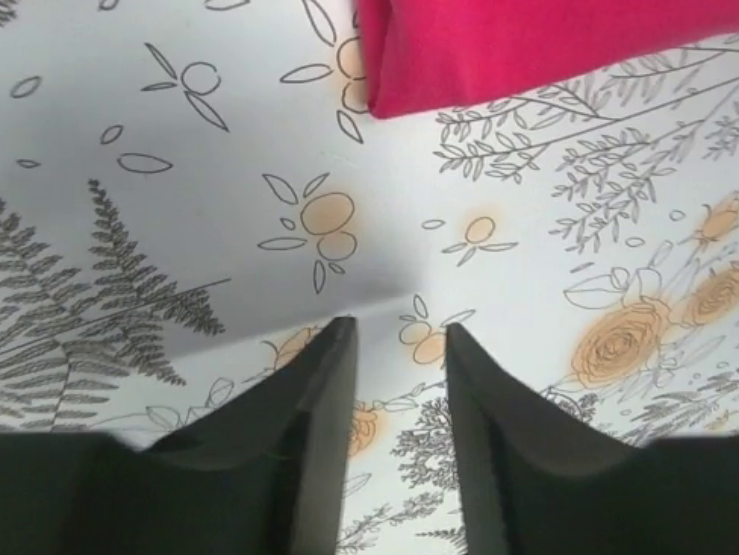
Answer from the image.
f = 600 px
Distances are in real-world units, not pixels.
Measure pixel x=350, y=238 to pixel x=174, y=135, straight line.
Approx. 0.048 meters
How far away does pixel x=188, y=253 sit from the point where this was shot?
Approx. 0.135 meters
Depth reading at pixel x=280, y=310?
Approx. 0.153 meters
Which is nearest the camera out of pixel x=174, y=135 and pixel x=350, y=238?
Pixel x=174, y=135
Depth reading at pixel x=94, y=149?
Approx. 0.115 meters
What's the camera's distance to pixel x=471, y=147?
Approx. 0.141 meters
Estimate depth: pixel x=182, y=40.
Approx. 0.108 meters
